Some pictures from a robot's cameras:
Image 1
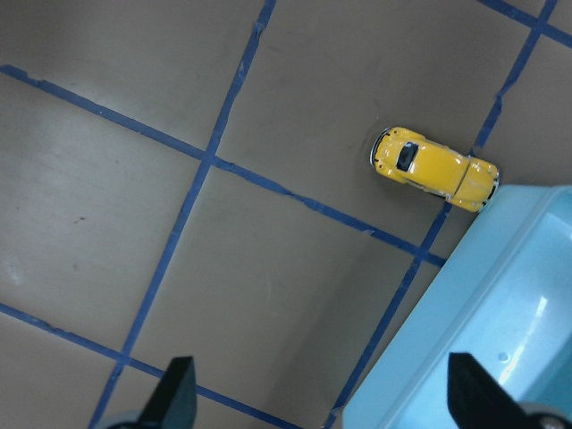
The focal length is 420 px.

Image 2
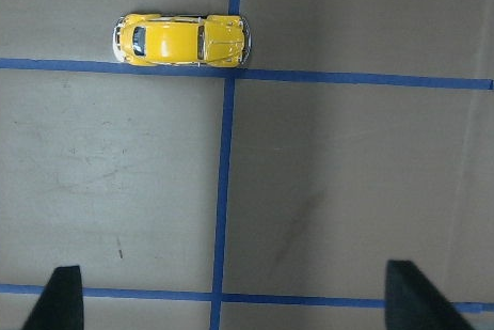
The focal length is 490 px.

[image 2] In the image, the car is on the left.
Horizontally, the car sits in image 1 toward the right.
